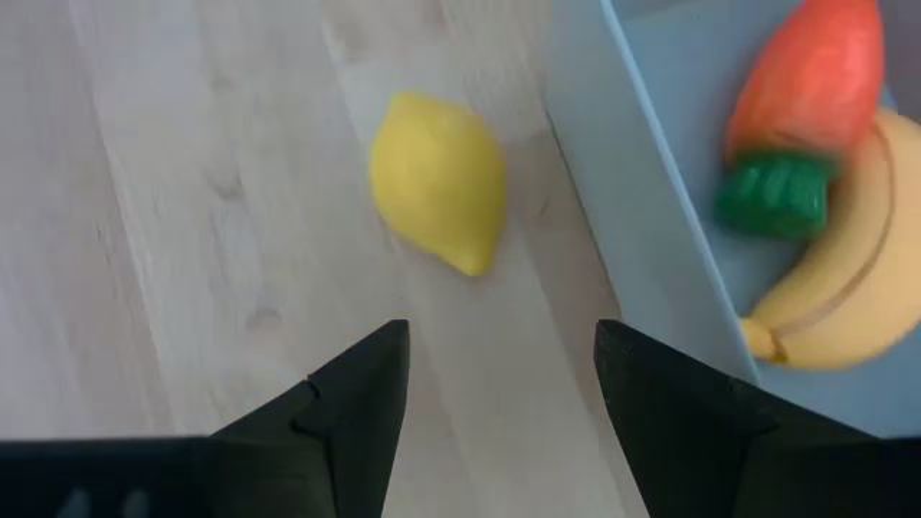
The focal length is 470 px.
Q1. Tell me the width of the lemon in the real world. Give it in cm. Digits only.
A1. 4.5

